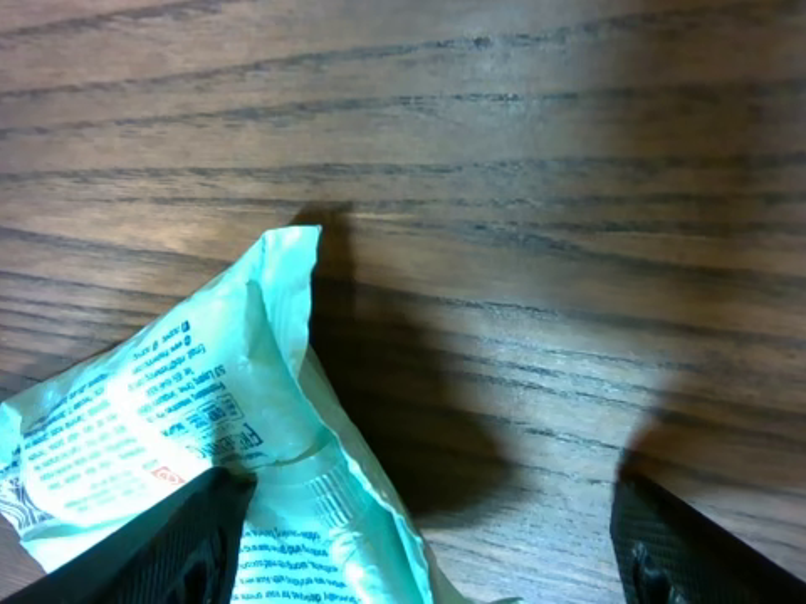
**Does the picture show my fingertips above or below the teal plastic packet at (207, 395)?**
Below.

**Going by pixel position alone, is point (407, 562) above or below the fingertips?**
Below.

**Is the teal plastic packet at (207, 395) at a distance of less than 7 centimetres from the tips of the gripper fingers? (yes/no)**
Yes.

